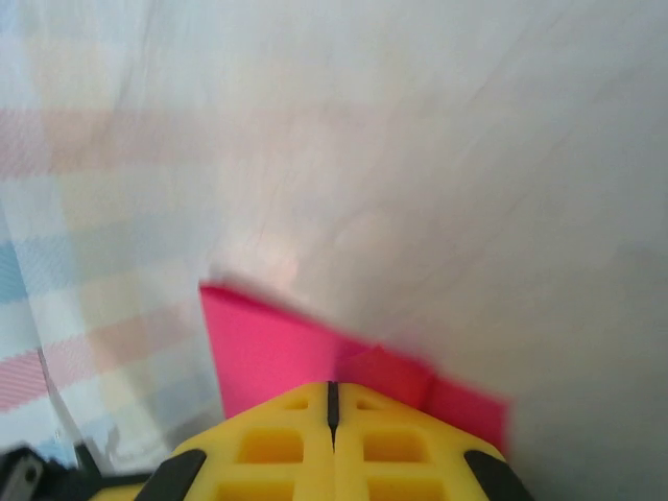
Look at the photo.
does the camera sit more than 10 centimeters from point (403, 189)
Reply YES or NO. NO
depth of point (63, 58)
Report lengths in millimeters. 185
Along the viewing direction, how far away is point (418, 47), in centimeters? 6.1
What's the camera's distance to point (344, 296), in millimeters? 86
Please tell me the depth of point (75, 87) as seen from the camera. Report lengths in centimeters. 18.1
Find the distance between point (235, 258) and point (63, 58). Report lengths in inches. 5.8
